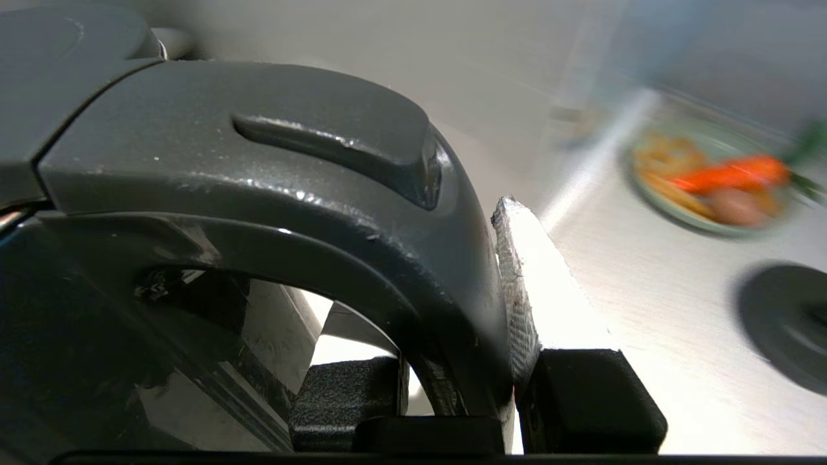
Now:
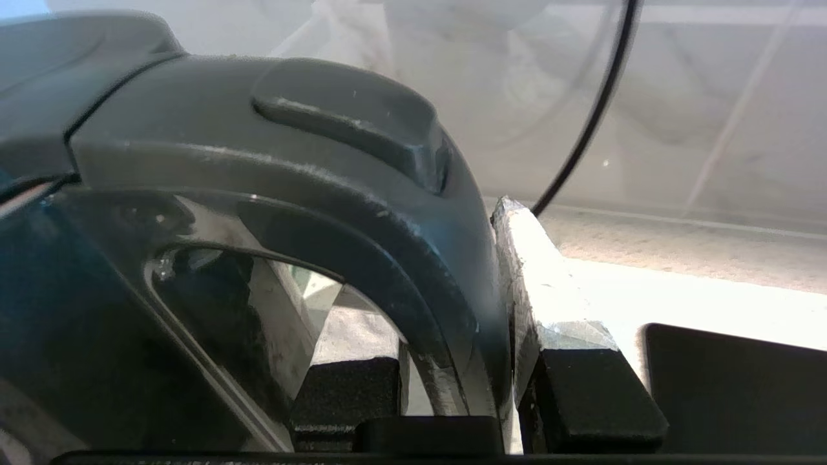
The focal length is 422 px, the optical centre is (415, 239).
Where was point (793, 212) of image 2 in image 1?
out of view
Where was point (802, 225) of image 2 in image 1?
out of view
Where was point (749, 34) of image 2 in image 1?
out of view
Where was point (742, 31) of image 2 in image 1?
out of view
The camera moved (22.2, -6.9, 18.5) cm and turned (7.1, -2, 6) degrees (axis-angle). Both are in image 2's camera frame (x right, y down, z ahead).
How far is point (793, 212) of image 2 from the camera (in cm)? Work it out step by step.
Match in image 1: out of view, so can't triangulate
Depth ≈ 30.5 cm
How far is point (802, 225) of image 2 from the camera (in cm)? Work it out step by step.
Match in image 1: out of view, so can't triangulate
Depth ≈ 30.7 cm
